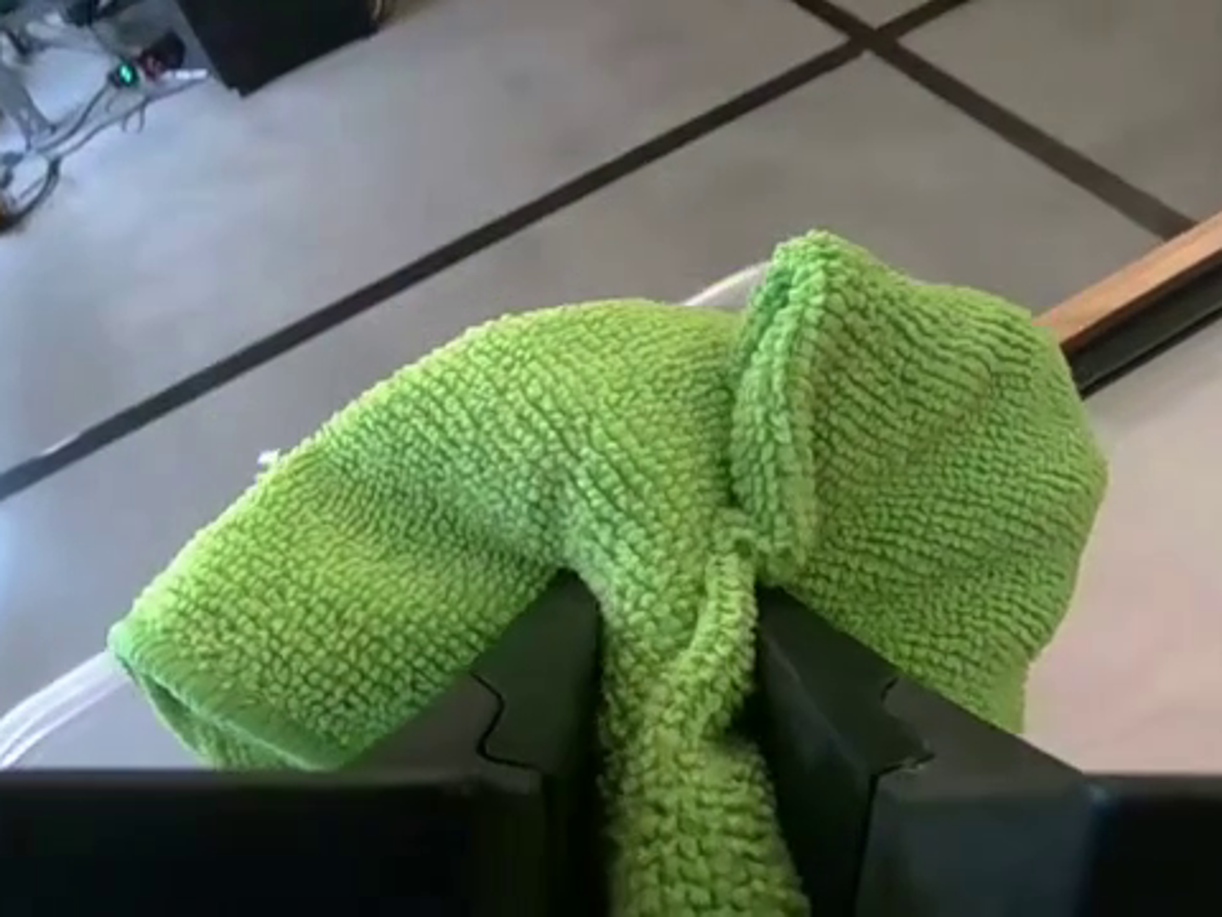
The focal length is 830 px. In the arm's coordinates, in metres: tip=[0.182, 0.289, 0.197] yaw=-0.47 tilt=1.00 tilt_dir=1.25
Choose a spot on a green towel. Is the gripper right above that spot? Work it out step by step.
Green towel: pixel (660, 536)
Spot straight below the gripper: (665, 610)
Gap right in the picture ≈ 0.003 m
Gap up in the picture ≈ -0.001 m
Picture right, in the arm's axes = (cos(yaw), sin(yaw)) = (cos(-0.47), sin(-0.47)) = (0.892, -0.453)
Picture up, in the arm's axes = (-sin(yaw), cos(yaw)) = (0.453, 0.892)
Move = gap right × picture right + gap up × picture up = 0.003 × (0.892, -0.453) + (-0.001) × (0.453, 0.892) = (0.002, -0.002) m
New position = tip + move = (0.182, 0.289) + (0.002, -0.002) = (0.184, 0.287) m
Length of the move = √(0.002² + (-0.002)²) = 0.003 m
Lined up (within 0.02 m)? 0.003 < 0.02, so yes
